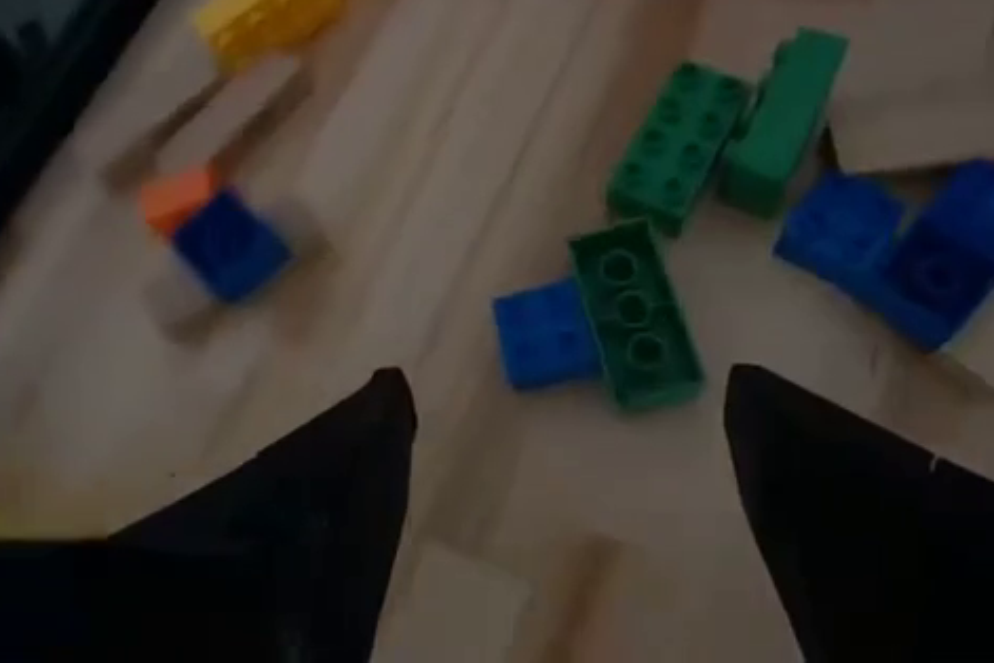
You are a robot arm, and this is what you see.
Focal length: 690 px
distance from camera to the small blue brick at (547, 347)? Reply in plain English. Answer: 23.9 centimetres or so.
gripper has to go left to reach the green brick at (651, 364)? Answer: No
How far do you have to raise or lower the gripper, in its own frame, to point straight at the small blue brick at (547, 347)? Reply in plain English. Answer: Shift 4.5 centimetres down.
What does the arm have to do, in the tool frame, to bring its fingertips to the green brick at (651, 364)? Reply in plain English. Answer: It's 3.5 centimetres right, 4.7 centimetres down and 11.2 centimetres forward in the gripper's frame.
